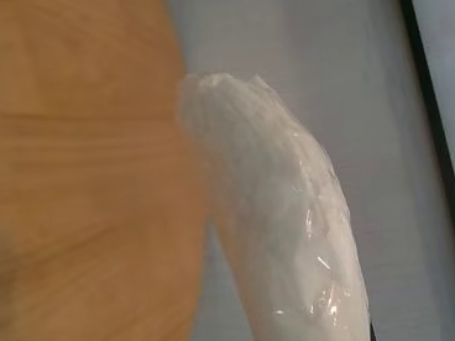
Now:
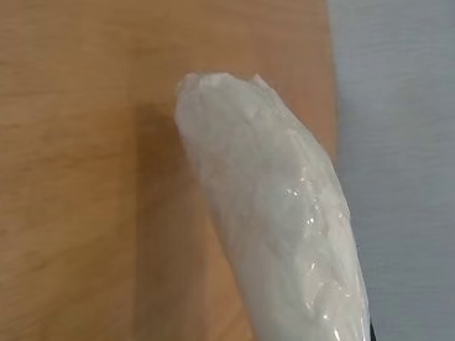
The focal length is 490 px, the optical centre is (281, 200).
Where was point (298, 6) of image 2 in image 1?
[154, 137]
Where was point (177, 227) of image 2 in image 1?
out of view
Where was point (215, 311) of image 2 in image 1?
out of view
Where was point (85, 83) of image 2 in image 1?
out of view
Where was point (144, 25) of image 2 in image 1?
out of view
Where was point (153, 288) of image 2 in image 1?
out of view
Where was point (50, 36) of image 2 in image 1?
out of view
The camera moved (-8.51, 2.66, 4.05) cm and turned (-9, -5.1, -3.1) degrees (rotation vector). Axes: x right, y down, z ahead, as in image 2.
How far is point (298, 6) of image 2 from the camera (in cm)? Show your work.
In image 1: (154, 137)
Lens distortion: small
Corrected for the turn = (154, 137) rotated by (9, 5.1, 3.1) degrees = (202, 53)
Parallax in x = 202 - 298 = -96 px
Pixels from centre = 202 - 281 = -79 px
Depth = (focal length · move right - pixels from centre · move ahead) / parallax = (490 · (-8.51) - (-79) · 4.05) / (-96) = (-4169.9 - (-319.95)) / (-96) = -3849.95 / (-96) = 40.1 cm
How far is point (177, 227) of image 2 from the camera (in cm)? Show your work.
In image 1: out of view, so can't triangulate
Depth by eye ≈ 20.0 cm
